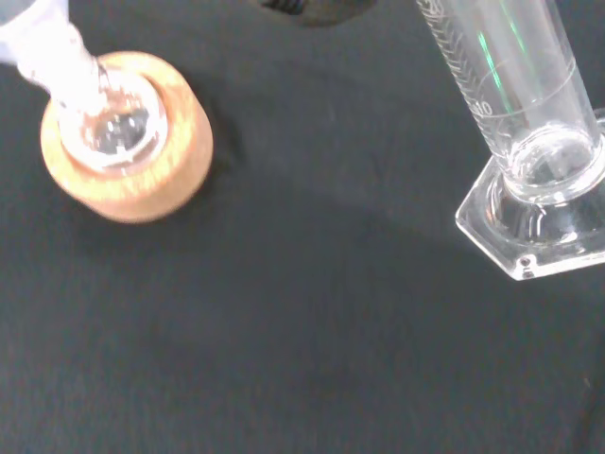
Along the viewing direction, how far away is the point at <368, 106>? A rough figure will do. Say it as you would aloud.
Thirty centimetres
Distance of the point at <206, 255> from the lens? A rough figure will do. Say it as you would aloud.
Twenty-nine centimetres
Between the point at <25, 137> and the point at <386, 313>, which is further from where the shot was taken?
The point at <25, 137>
